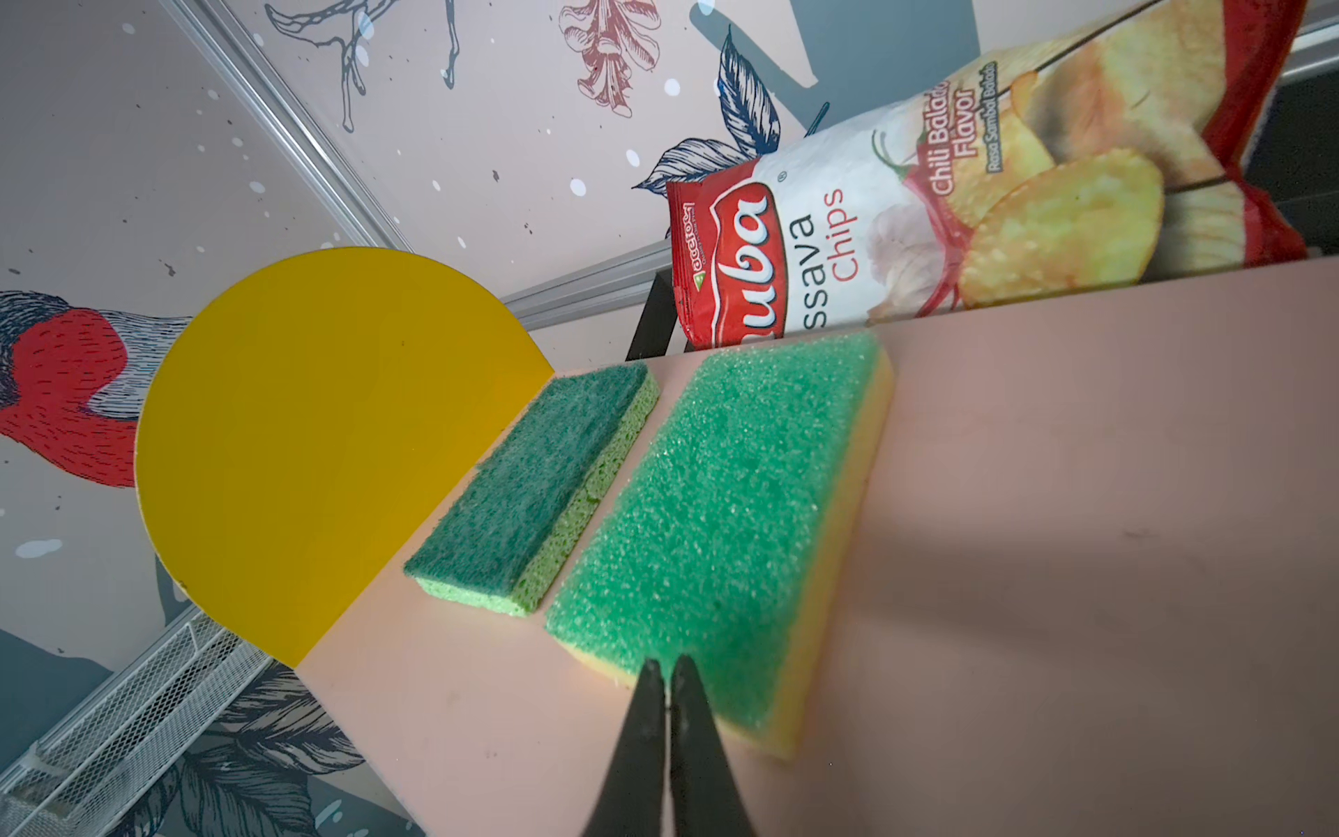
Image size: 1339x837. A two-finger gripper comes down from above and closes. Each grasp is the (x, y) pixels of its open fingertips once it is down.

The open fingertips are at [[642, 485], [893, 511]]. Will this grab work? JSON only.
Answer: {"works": true}

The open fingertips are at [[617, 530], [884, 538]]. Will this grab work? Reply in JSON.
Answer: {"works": true}

